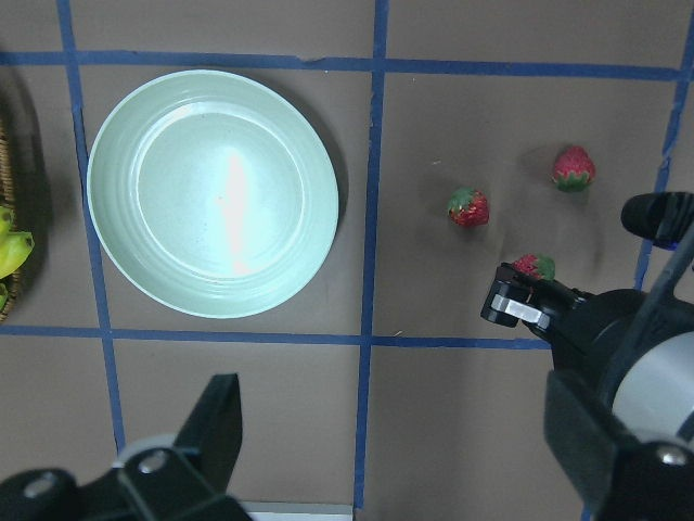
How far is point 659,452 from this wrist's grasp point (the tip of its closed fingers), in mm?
76

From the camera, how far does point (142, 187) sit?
1.365 feet

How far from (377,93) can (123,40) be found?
0.200 meters

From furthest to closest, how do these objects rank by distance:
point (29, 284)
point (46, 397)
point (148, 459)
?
point (46, 397), point (29, 284), point (148, 459)

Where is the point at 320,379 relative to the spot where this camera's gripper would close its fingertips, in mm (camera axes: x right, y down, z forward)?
(-45, 75, 322)

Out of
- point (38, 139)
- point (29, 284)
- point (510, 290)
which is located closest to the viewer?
point (510, 290)

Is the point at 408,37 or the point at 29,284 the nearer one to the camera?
the point at 408,37

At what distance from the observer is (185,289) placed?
0.437 metres

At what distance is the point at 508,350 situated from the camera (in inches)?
18.53

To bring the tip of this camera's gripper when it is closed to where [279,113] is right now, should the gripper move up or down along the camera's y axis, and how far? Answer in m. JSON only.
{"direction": "up", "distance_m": 0.150}

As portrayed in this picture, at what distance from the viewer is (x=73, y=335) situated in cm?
46.8

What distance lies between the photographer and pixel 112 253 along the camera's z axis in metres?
0.413

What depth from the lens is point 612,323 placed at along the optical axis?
0.267 m

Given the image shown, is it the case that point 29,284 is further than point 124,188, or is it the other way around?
point 29,284

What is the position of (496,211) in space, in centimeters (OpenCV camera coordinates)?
(11.9, -4.1, 42.9)

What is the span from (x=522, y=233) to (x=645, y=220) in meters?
0.177

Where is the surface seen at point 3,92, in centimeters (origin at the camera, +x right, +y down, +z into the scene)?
(-27.9, -13.2, 40.0)

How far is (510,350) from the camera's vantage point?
47.1 cm

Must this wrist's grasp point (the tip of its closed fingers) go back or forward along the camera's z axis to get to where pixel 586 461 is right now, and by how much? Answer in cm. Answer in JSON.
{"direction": "back", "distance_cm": 4.1}

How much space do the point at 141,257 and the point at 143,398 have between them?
151 millimetres

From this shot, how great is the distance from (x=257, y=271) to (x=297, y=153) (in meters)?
0.108

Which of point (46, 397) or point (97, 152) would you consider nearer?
point (97, 152)

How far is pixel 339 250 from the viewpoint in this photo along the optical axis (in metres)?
0.440

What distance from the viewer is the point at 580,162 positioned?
0.394 meters

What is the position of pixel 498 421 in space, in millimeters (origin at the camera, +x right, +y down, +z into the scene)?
(139, 159, 495)

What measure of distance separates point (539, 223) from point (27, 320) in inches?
18.38

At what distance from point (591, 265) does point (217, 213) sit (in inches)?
12.83
